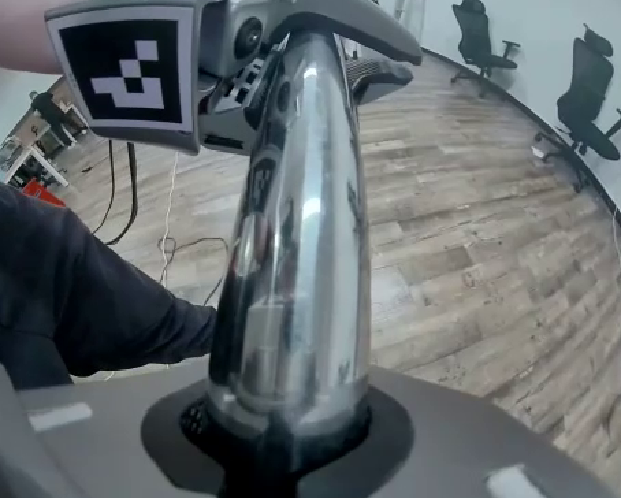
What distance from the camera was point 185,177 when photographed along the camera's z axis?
1218 mm

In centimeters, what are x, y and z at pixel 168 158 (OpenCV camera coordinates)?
(-113.2, -75.3, 137.8)

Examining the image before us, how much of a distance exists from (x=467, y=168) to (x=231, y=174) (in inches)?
56.77

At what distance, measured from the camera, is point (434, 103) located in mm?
1508

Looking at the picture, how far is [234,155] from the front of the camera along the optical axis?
1274 mm

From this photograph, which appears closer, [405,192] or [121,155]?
[405,192]

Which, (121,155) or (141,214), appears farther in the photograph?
(121,155)

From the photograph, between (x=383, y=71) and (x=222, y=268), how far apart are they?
35.21 inches

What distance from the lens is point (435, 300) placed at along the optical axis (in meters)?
0.747

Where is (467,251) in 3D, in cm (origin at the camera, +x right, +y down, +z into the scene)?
(70.8, 0.8, 83.5)

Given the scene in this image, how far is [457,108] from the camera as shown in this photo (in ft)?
4.820

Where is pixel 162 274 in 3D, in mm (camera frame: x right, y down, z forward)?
(-727, 125, 865)

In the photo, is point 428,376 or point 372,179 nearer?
point 428,376

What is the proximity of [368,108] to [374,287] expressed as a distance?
144.4cm

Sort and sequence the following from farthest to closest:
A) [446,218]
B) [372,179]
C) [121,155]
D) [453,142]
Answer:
1. [121,155]
2. [453,142]
3. [372,179]
4. [446,218]

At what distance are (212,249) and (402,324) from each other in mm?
875

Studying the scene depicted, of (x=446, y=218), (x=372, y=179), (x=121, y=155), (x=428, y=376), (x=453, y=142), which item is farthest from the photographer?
(x=121, y=155)

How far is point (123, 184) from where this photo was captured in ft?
4.242

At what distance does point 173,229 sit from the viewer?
3.285ft

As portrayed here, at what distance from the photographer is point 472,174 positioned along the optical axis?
106.2cm

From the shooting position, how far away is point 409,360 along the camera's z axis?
0.651 m

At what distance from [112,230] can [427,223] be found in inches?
74.13

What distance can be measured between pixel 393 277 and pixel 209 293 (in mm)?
764
